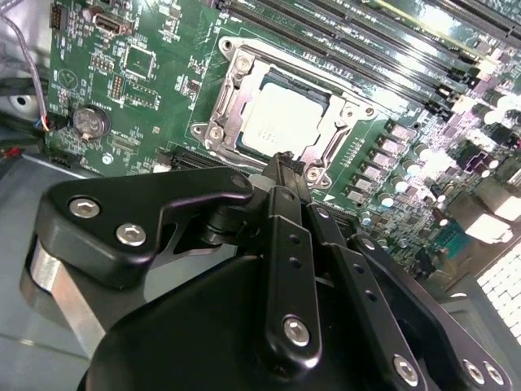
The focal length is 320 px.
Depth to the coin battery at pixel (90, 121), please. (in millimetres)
205 millimetres.

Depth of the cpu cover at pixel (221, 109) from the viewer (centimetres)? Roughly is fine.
20 centimetres.

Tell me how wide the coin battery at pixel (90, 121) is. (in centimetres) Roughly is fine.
2 centimetres.

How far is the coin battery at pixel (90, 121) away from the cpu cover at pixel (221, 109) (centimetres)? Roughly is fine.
9 centimetres.

